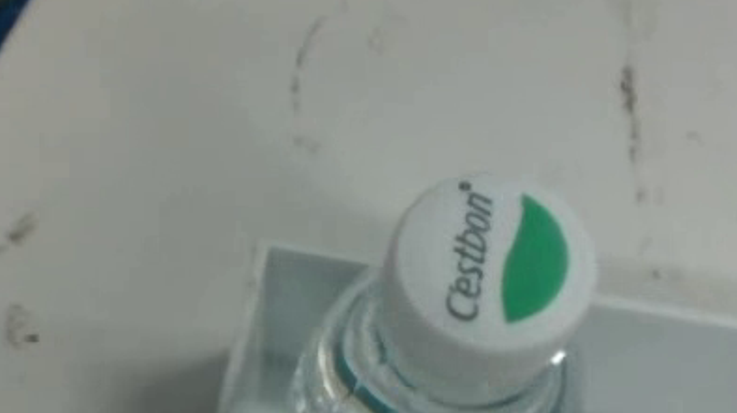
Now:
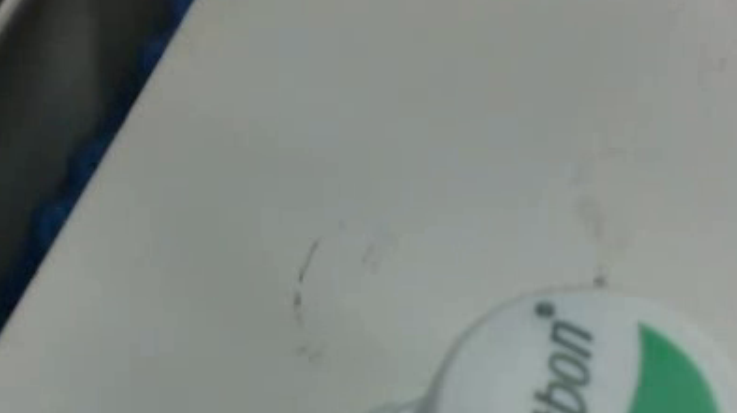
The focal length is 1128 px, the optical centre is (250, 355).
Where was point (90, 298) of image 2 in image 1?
[60, 77]
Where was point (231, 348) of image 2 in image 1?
[219, 137]
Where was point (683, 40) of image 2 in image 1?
out of view
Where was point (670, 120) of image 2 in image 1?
out of view
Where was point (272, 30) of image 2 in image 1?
out of view
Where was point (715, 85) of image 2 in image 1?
out of view
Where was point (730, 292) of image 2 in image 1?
out of view
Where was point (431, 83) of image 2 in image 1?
out of view
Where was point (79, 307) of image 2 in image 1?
[48, 87]
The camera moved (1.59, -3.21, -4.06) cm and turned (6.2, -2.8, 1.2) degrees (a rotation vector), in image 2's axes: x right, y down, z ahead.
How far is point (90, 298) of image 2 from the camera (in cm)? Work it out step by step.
Match in image 1: (60, 77)
Lens distortion: small
With the camera's turn undone = (60, 77) rotated by (-6.2, 2.8, -1.2) degrees = (115, 208)
Shift in y = 208 - 298 = -90 px
Pixels from centre = 208 - 355 = -147 px
Depth = (focal length * move down - pixels from centre * move ahead) / shift = (1128 * (-3.21) - (-147) * (-4.06)) / (-90) = (-3620.88 - 596.82) / (-90) = -4217.7 / (-90) = 46.9 cm
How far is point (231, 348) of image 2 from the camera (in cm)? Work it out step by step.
Match in image 1: (219, 137)
Lens distortion: small
With the camera's turn undone = (219, 137) rotated by (-6.2, 2.8, -1.2) degrees = (271, 262)
Shift in y = 262 - 348 = -86 px
Pixels from centre = 262 - 355 = -93 px
Depth = (focal length * move down - pixels from centre * move ahead) / shift = (1128 * (-3.21) - (-93) * (-4.06)) / (-86) = (-3620.88 - 377.58) / (-86) = -3998.46 / (-86) = 46.5 cm
